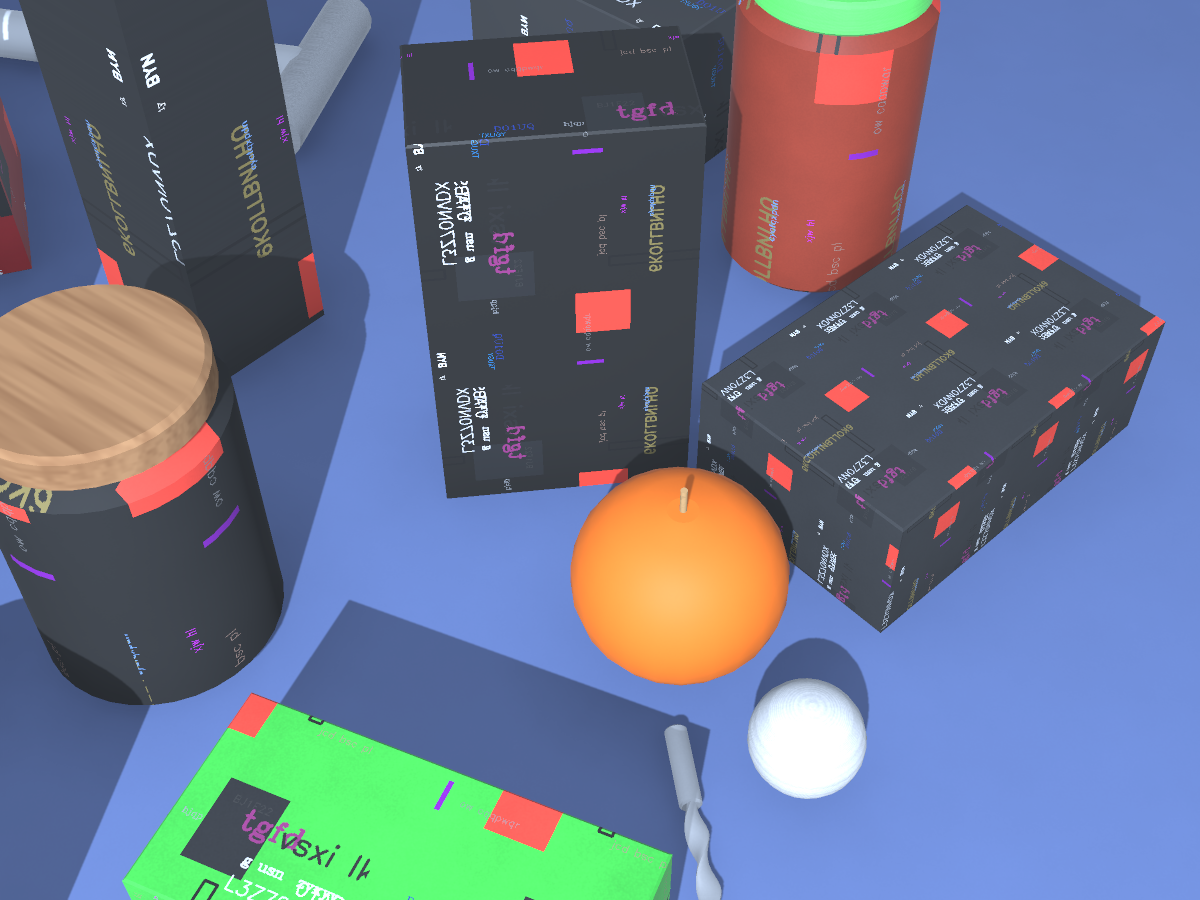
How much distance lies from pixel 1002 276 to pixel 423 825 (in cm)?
32.7

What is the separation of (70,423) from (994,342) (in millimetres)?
336

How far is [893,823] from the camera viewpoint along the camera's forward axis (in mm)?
519

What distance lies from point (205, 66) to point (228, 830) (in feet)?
0.93

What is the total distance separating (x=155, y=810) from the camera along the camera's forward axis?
52.3 cm

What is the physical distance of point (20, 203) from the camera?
2.377 ft

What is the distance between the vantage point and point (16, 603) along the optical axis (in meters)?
0.58

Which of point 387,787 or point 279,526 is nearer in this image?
point 387,787

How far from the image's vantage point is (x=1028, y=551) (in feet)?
1.96

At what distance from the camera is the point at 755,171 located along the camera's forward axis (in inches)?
25.92

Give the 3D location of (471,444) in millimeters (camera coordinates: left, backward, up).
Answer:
(50, -594, 2)

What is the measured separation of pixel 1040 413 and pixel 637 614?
0.17 m

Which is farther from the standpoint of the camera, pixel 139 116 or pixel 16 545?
pixel 139 116

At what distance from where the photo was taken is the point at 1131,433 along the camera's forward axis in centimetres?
63.9

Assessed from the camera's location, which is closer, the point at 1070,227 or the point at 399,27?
the point at 1070,227

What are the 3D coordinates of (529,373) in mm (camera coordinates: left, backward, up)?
(26, -569, 28)

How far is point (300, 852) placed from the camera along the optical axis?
43.1 centimetres

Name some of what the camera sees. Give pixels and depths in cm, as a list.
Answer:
- jar [131, 496]: 47.0 cm
